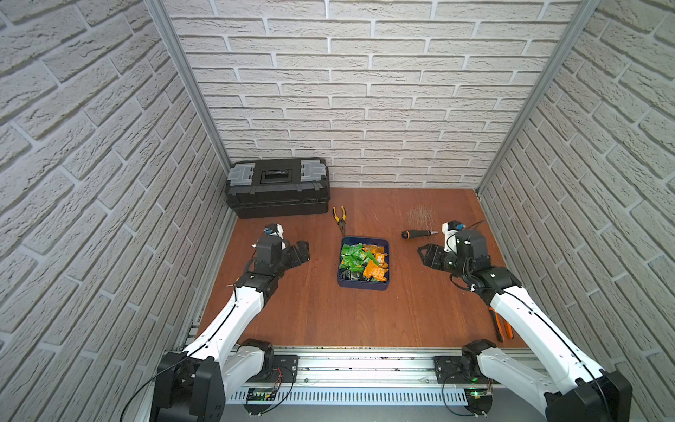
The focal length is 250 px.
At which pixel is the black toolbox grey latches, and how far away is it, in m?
(281, 187), 0.996 m
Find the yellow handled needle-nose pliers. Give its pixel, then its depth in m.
(341, 222), 1.092 m
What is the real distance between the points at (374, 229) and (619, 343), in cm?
76.4
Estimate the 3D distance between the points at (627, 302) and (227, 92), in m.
1.311
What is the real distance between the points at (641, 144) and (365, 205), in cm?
84.1
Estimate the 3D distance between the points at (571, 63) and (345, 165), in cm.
82.7
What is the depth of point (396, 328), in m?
0.835
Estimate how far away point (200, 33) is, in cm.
77.4
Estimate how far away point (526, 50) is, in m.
0.808
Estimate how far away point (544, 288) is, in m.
0.870
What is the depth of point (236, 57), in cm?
82.3
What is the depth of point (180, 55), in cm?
80.0
